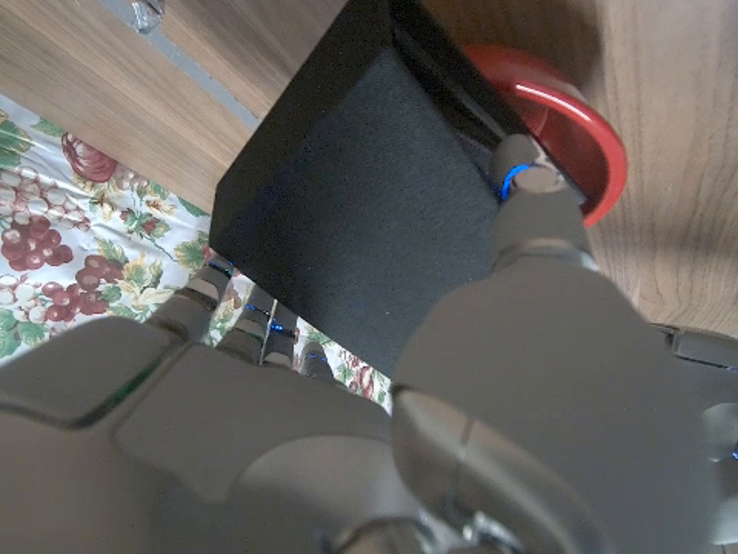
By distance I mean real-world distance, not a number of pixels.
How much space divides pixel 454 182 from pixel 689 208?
26.1cm

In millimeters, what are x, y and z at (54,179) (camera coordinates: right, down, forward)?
(-370, -106, 380)

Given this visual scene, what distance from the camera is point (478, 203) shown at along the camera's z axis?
0.113 metres

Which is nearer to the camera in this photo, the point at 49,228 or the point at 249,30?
the point at 249,30

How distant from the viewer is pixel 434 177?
4.26 inches

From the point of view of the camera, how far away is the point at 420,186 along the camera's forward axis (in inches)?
4.35

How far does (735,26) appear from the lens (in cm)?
15.7

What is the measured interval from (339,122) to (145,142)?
375 millimetres

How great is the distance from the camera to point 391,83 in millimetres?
92

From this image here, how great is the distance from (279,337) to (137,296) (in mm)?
425

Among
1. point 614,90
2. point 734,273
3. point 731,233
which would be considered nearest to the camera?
point 614,90

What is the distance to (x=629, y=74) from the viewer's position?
18.5cm

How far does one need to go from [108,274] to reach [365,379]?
0.565 metres

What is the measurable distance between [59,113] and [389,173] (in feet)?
1.451

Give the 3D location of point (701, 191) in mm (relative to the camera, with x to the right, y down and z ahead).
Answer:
(223, -53, 248)

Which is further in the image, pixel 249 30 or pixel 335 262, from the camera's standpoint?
pixel 249 30

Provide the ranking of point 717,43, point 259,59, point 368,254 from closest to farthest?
point 368,254
point 717,43
point 259,59

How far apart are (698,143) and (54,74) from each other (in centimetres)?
48.9

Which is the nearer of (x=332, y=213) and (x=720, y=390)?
(x=332, y=213)

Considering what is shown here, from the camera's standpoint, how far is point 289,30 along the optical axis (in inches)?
7.95

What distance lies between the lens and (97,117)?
0.344 meters

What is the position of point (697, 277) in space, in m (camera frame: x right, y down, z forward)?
(0.318, 0.001, 0.356)

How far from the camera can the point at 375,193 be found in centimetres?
11.3
